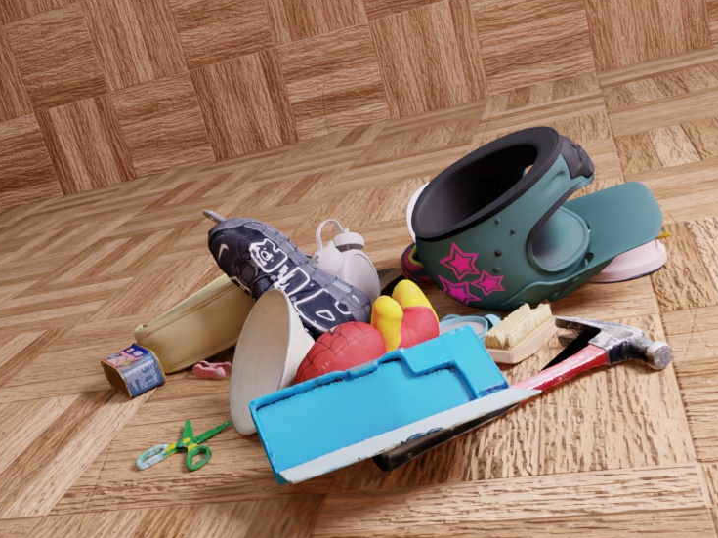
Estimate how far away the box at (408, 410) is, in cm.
85.2
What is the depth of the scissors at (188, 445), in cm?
105.5
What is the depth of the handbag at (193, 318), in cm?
133.8
